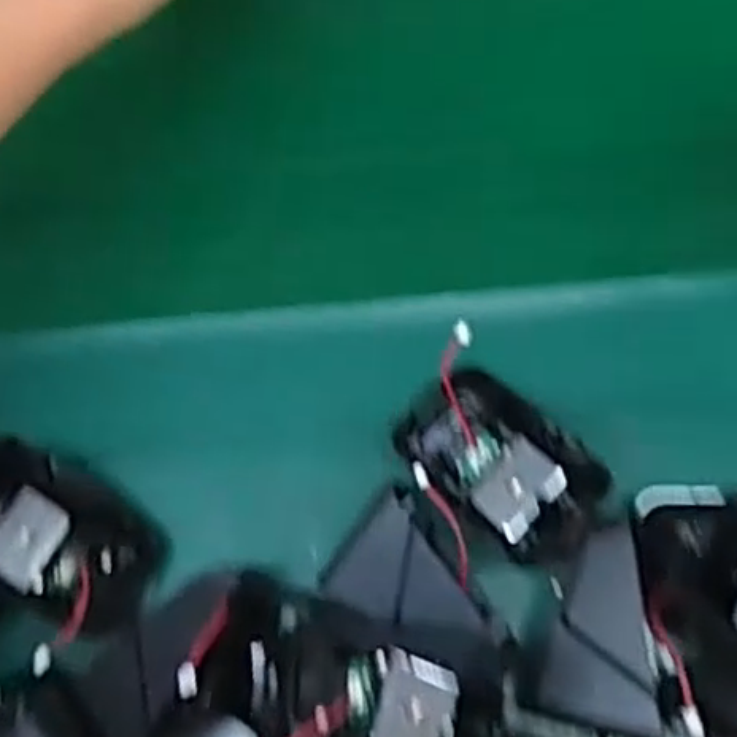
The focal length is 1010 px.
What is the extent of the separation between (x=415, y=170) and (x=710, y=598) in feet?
0.899

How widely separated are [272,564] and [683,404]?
17.5cm

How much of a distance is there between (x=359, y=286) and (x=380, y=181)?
0.054m

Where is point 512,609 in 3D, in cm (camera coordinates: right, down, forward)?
(4.9, 8.1, 35.6)

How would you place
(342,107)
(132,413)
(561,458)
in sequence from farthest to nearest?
(342,107) > (132,413) > (561,458)

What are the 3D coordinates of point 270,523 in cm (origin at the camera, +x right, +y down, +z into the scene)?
(-3.5, 5.5, 37.4)

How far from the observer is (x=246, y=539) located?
1.212 ft

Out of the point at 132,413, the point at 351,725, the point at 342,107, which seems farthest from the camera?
the point at 342,107

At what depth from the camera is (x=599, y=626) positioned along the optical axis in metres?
0.317

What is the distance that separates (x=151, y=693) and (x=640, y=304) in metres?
0.235

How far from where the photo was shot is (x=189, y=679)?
0.307 meters

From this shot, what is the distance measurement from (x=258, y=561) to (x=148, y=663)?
0.188 feet

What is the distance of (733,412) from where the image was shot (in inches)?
15.90

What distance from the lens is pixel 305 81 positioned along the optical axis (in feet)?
1.582

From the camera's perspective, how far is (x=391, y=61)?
1.640 feet

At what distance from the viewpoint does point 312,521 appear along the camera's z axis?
37.5 cm

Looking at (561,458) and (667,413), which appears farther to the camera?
(667,413)

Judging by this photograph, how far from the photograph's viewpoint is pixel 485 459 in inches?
13.97

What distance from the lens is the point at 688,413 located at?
1.343 feet

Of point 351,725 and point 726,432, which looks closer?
point 351,725

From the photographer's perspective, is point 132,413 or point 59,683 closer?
point 59,683

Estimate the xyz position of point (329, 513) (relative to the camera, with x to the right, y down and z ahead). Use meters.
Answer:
(-0.014, 0.052, 0.377)

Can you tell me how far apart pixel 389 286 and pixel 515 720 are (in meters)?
0.228
